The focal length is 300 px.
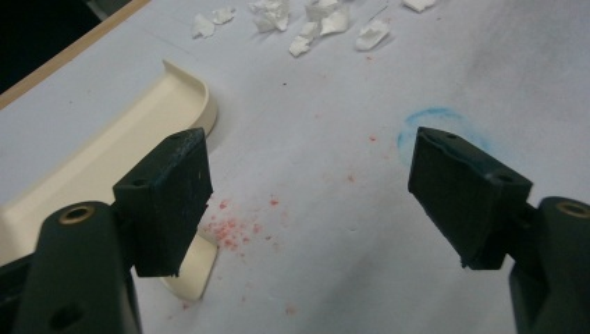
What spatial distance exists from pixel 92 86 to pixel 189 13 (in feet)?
0.425

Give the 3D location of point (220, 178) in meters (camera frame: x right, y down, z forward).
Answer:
(-0.048, 0.007, 0.196)

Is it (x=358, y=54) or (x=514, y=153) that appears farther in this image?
(x=358, y=54)

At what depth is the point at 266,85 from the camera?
9.17 inches

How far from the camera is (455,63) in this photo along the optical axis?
19.4 centimetres

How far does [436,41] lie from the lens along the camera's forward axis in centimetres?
20.9

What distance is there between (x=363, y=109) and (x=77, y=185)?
8.69 inches

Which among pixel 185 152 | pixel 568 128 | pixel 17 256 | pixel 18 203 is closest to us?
pixel 185 152

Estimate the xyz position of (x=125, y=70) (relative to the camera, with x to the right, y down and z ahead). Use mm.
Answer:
(-172, -99, 305)

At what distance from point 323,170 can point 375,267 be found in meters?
0.062

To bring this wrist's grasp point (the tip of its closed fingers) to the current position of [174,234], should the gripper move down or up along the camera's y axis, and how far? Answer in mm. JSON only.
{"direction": "down", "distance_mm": 23}

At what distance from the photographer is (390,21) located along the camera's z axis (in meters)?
0.233

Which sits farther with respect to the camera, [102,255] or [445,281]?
[445,281]

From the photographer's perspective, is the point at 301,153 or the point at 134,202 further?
the point at 301,153

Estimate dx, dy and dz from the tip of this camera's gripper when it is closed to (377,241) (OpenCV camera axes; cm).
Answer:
(3.6, 4.1, 4.1)

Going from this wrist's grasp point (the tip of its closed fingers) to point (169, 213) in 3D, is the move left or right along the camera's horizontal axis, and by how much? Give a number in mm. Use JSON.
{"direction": "left", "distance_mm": 38}

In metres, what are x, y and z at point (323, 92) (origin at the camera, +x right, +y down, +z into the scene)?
(0.020, -0.053, 0.212)

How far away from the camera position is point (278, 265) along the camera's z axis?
0.156 m

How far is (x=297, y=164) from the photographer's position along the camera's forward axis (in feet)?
0.610

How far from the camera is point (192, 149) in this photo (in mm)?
98

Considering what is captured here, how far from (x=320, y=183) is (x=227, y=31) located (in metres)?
0.200

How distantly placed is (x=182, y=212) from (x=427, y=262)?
110 millimetres

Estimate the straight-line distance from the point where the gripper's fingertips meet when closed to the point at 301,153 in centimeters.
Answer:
8.2

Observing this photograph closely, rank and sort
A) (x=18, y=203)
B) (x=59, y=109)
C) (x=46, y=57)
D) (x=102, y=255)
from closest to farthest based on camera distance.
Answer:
(x=102, y=255) < (x=18, y=203) < (x=59, y=109) < (x=46, y=57)

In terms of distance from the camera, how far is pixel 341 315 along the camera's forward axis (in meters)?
0.136

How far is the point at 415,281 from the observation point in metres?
0.135

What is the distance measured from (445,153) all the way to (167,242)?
84 mm
